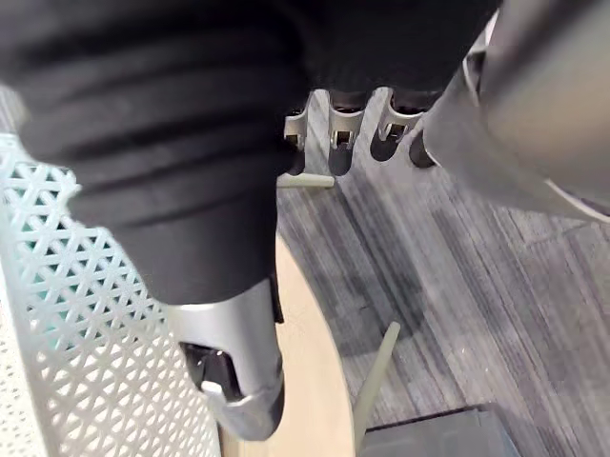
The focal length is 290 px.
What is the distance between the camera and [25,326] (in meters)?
0.165

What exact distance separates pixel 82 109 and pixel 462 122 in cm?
17.7

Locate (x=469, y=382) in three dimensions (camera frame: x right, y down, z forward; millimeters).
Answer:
(347, 293, 578)

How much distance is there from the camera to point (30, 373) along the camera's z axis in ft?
0.538

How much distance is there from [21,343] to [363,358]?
0.620 meters

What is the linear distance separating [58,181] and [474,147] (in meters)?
0.256

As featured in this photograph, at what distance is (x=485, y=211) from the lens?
53.9 cm

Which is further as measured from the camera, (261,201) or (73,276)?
(73,276)

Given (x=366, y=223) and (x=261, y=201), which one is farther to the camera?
(x=366, y=223)

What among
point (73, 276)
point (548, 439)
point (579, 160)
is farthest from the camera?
point (548, 439)

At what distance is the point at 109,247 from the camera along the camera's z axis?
21.3 cm

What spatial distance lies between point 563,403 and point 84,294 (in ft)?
2.510

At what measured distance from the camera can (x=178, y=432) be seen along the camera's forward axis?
9.77 inches

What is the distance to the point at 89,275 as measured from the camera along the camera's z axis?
19.9 centimetres

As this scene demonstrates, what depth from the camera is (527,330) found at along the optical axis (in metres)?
0.532

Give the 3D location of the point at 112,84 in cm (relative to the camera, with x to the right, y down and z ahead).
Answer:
(-2.6, -2.2, 4.2)

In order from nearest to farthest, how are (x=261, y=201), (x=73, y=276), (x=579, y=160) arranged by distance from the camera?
(x=261, y=201) → (x=579, y=160) → (x=73, y=276)

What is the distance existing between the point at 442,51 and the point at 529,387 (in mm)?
700

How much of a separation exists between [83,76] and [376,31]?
0.187 feet

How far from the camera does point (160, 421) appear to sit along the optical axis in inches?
9.24

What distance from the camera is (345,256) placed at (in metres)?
0.647

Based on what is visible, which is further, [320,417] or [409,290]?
[409,290]

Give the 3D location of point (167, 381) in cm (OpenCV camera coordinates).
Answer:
(-11.0, 12.3, 24.5)
